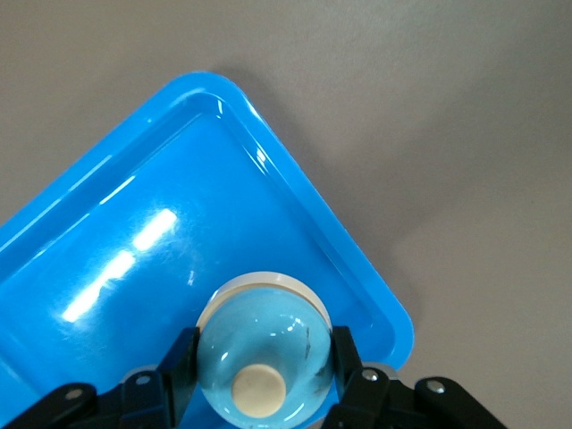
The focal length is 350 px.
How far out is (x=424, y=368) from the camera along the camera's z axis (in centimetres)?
29.6

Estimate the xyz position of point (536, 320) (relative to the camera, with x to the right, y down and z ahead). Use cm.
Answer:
(20.7, 8.7, 28.5)

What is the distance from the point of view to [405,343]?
25.8 cm

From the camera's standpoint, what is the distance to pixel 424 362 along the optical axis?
11.62 inches

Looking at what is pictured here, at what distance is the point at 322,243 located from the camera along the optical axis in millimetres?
271

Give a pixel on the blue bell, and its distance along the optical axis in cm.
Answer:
[262,355], 12.5 cm

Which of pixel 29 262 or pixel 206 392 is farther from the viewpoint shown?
pixel 29 262

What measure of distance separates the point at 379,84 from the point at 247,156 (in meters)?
0.111

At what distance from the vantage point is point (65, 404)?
0.324 ft

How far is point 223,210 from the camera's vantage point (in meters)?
0.269

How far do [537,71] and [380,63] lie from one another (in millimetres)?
114

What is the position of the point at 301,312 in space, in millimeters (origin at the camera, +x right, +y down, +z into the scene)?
(5, 38, 135)

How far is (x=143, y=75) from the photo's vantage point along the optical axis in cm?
25.4

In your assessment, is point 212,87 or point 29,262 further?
point 29,262

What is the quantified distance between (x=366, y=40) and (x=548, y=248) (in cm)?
21.6

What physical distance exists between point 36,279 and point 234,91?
0.224m

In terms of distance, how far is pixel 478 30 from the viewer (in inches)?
9.60

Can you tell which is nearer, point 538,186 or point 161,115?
point 161,115
